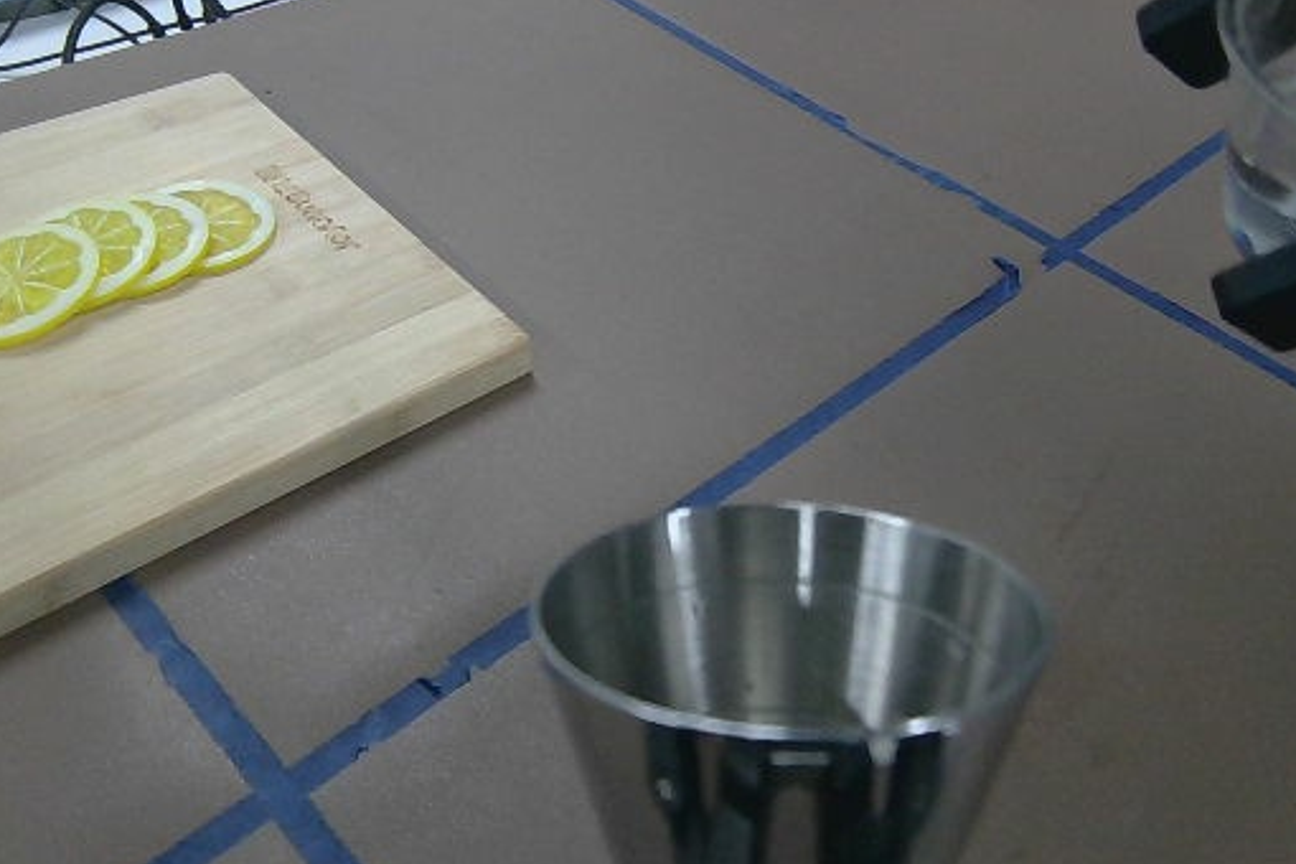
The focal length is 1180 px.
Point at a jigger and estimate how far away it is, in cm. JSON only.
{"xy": [791, 687], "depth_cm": 14.4}
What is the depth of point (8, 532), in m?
0.350
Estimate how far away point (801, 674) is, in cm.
14.4
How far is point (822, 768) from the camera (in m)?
0.103
